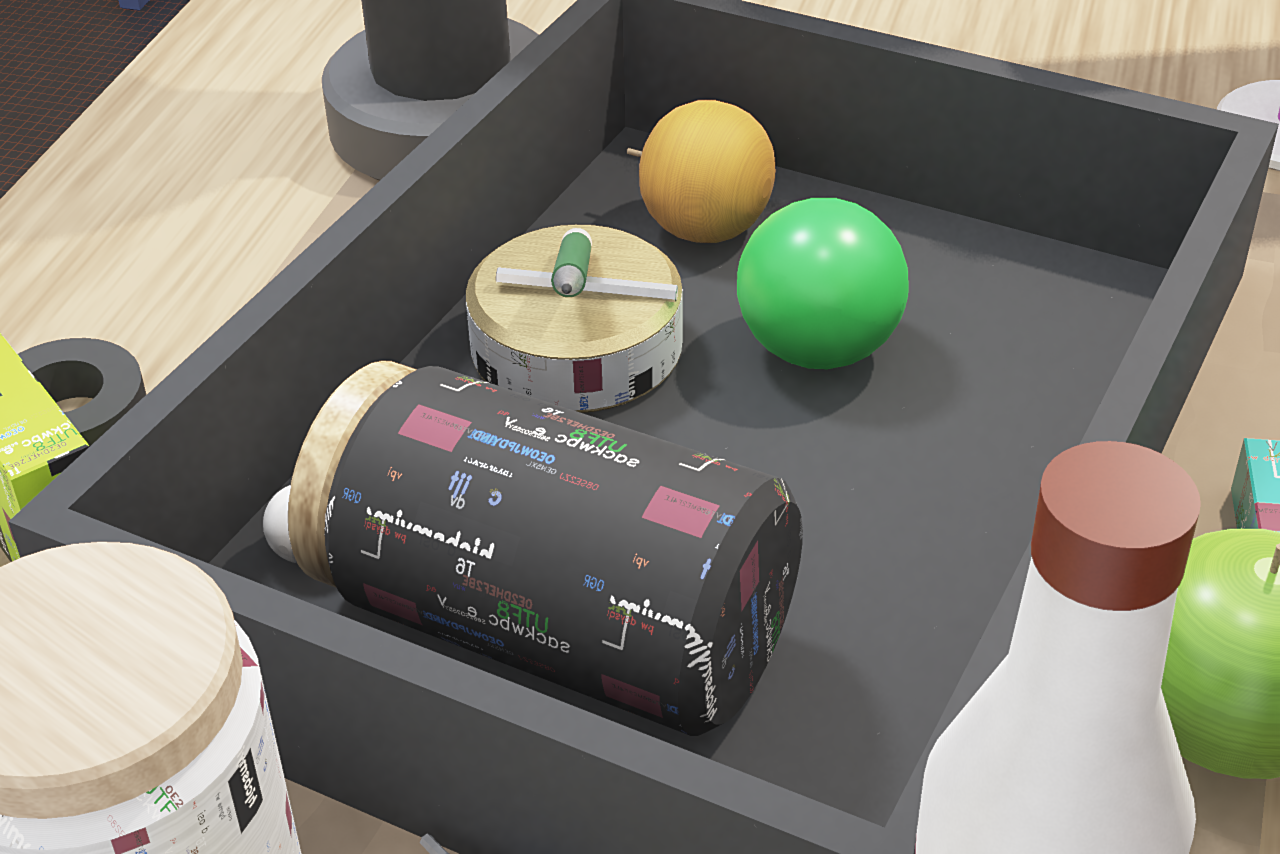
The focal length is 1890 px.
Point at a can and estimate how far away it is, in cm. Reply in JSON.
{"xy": [579, 331], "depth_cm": 71.5}
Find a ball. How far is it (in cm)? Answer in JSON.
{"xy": [822, 283], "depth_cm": 70.4}
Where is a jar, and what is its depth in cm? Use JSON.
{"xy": [548, 540], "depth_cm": 57.3}
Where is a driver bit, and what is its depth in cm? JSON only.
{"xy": [591, 285], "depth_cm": 72.8}
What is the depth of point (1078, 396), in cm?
73.5
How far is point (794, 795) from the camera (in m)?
0.50
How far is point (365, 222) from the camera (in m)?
0.71
